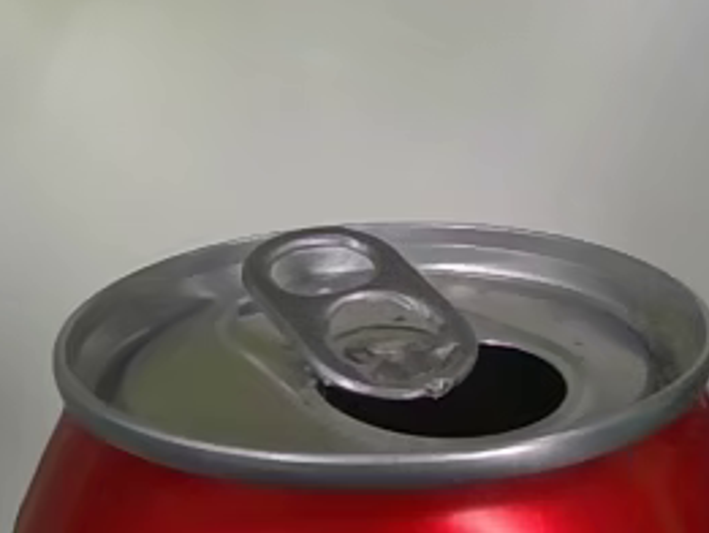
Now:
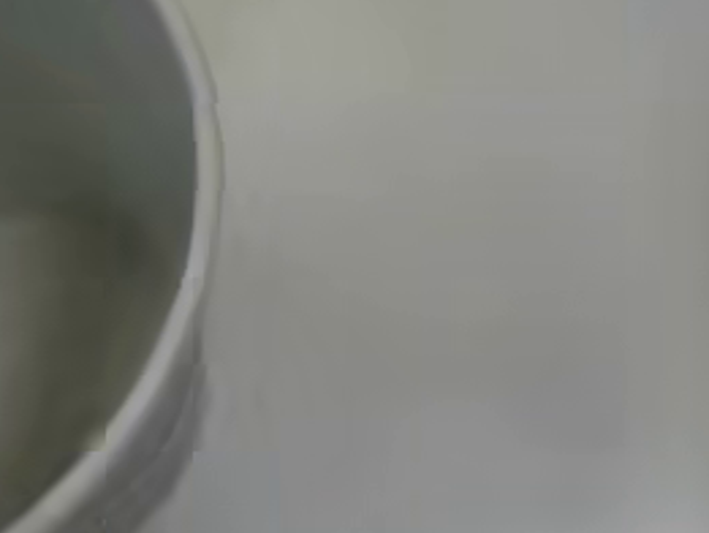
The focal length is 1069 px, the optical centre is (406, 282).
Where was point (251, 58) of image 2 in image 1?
[16, 148]
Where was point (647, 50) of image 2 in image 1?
[462, 187]
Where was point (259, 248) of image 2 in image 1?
out of view
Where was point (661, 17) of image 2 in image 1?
[483, 150]
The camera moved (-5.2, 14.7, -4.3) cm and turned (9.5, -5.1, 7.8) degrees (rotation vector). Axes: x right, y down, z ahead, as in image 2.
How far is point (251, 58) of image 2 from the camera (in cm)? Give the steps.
Same point in image 1: (16, 148)
Lens distortion: small
Without the rotation = (16, 148) rotated by (-9.5, 5.1, -7.8) degrees = (119, 373)
Parallax in y = 373 - 58 = 315 px
Pixels from centre = 373 - 282 = 91 px
Depth = (focal length * move down - pixels from centre * move ahead) / parallax = (1069 * 14.7 - 91 * (-4.3)) / 315 = (15714.3 - (-391.3)) / 315 = 16105.6 / 315 = 51.1 cm
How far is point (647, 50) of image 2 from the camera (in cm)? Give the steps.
Same point in image 1: (462, 187)
Lens distortion: small
Without the rotation = (462, 187) rotated by (-9.5, 5.1, -7.8) degrees = (556, 351)
Parallax in y = 351 - 50 = 301 px
Pixels from centre = 351 - 282 = 69 px
Depth = (focal length * move down - pixels from centre * move ahead) / parallax = (1069 * 14.7 - 69 * (-4.3)) / 301 = (15714.3 - (-296.7)) / 301 = 16011 / 301 = 53.2 cm
